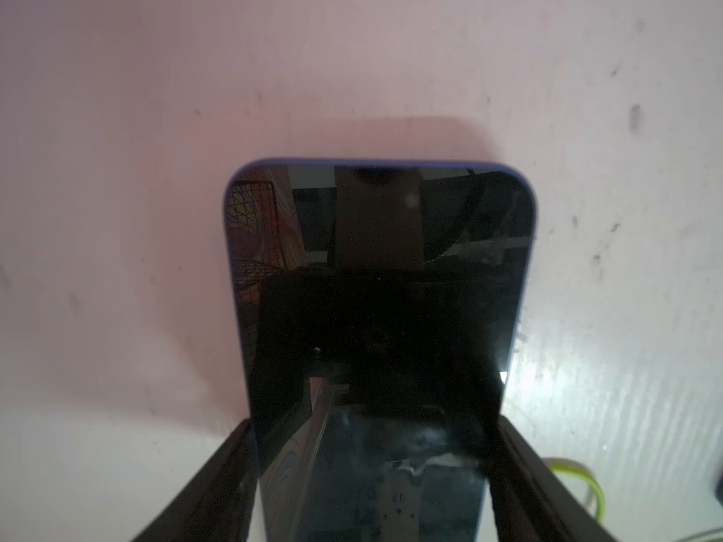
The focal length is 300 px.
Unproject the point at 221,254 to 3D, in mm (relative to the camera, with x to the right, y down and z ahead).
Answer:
(-36, -4, 78)

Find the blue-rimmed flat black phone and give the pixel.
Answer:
[378,291]

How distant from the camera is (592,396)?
0.314 feet

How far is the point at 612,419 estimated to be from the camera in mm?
99

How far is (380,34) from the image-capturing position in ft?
0.21

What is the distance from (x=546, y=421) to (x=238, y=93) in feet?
0.41

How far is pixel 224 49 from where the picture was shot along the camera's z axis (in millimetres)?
65

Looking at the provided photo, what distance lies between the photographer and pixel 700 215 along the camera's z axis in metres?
0.08

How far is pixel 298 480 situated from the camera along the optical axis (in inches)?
2.92

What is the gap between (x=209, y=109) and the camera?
2.69 inches

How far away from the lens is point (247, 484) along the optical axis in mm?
80

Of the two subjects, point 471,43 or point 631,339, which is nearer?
point 471,43

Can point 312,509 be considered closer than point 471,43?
No

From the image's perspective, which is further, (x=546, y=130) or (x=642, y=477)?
(x=642, y=477)

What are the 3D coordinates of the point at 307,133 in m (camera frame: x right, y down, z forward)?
(-0.013, -0.030, 0.070)

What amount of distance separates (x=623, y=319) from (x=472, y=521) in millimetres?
69

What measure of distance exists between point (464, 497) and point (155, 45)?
11.2 cm

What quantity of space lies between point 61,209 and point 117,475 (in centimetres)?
8.2
